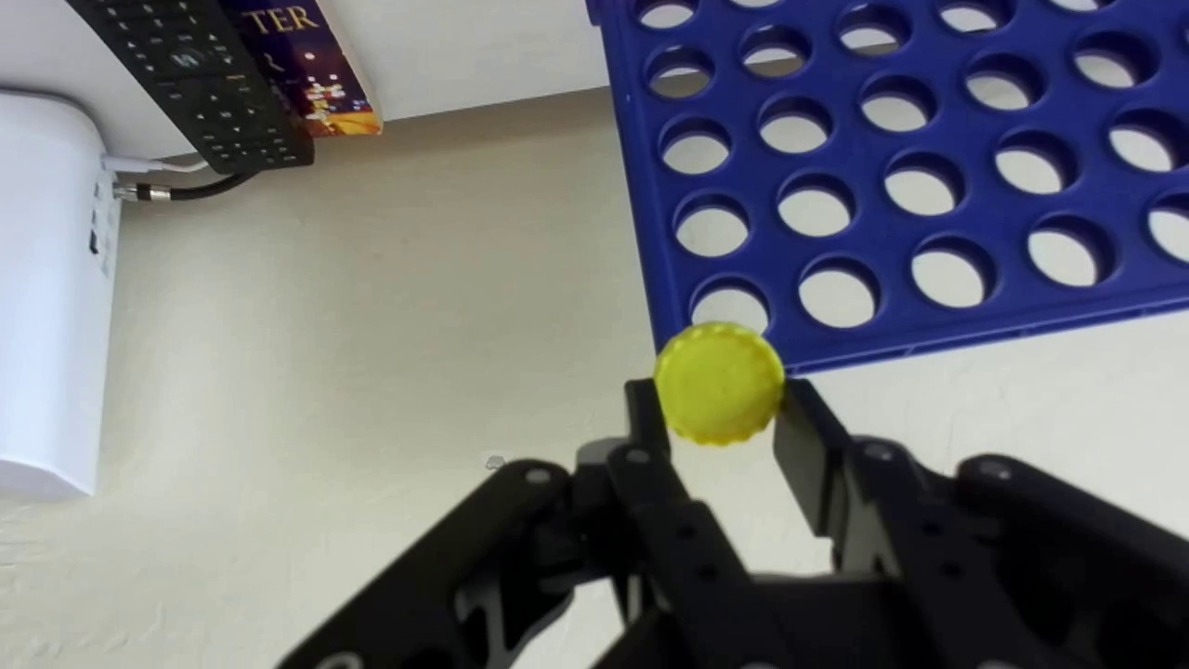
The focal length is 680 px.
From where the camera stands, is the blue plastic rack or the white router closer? The blue plastic rack is in front.
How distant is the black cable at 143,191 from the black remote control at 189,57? Around 16.8 centimetres, point to point.
